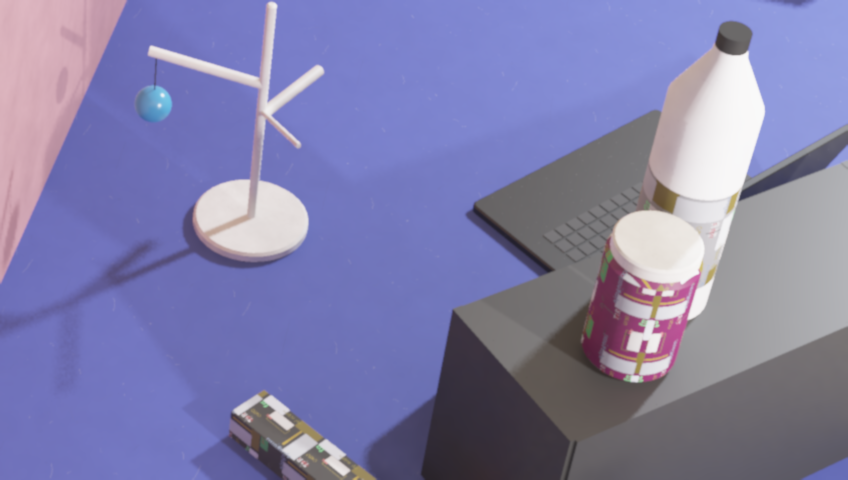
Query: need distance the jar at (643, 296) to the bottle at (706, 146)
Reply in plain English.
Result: About 14cm.
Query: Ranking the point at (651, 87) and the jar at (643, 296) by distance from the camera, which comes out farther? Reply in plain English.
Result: The point at (651, 87) is the farther one.
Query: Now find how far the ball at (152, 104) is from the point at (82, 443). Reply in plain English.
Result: Around 38cm, point to point.
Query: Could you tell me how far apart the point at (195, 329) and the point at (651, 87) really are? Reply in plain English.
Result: I get 74cm.
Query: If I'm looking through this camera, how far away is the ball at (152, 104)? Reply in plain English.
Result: Depth: 219cm.
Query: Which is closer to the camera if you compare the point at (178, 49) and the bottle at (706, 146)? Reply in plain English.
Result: The bottle at (706, 146) is the nearer one.
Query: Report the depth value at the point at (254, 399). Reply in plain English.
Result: Close to 206cm.
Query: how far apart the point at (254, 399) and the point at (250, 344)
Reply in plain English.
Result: Somewhere around 12cm.
